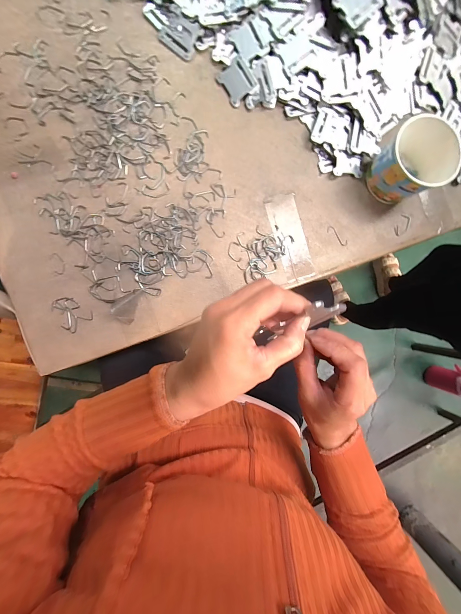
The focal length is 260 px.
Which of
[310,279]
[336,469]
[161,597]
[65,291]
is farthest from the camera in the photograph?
[310,279]

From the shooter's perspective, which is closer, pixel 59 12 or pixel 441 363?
pixel 59 12

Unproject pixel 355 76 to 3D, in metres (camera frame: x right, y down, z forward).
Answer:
(0.176, -0.324, 0.363)

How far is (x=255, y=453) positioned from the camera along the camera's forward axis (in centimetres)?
30.3

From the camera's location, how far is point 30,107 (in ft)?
1.122

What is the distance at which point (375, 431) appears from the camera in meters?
1.275

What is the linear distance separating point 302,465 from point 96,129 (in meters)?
0.545

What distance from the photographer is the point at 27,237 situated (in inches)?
13.30

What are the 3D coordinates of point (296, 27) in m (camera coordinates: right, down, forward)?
(0.091, -0.384, 0.354)

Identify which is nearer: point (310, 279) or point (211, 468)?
point (211, 468)

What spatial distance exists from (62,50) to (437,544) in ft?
6.386

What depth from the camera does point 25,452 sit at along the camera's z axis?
0.225 m

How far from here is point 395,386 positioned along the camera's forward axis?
1.281m

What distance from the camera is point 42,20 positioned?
0.347 metres

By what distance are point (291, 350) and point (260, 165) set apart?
0.304 metres

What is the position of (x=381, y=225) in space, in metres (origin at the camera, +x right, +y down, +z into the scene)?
(0.237, -0.127, 0.404)

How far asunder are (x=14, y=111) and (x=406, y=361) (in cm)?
156.6

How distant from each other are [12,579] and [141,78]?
1.718 feet

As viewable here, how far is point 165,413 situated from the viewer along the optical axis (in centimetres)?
19.8

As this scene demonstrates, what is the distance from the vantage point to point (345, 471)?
267 millimetres

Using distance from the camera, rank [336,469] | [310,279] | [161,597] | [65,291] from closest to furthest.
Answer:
[161,597] < [336,469] < [65,291] < [310,279]

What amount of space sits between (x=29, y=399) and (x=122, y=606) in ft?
1.606

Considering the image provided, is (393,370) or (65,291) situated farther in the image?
(393,370)
